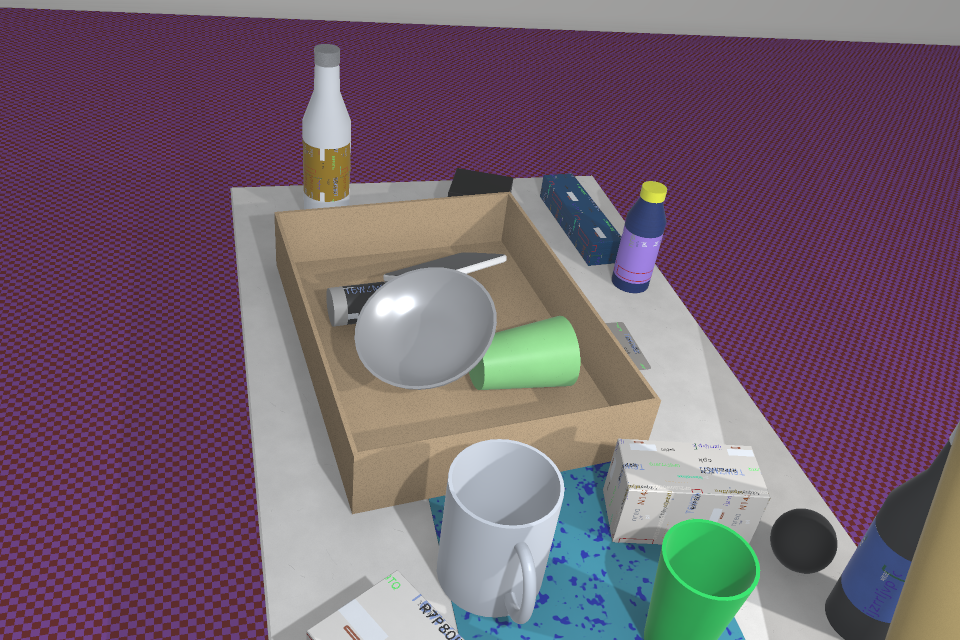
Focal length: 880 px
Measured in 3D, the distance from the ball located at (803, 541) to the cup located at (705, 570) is 4.5 inches.
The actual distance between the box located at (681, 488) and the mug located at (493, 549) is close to 7.5 inches.
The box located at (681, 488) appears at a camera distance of 29.8 inches.
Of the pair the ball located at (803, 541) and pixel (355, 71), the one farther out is pixel (355, 71).
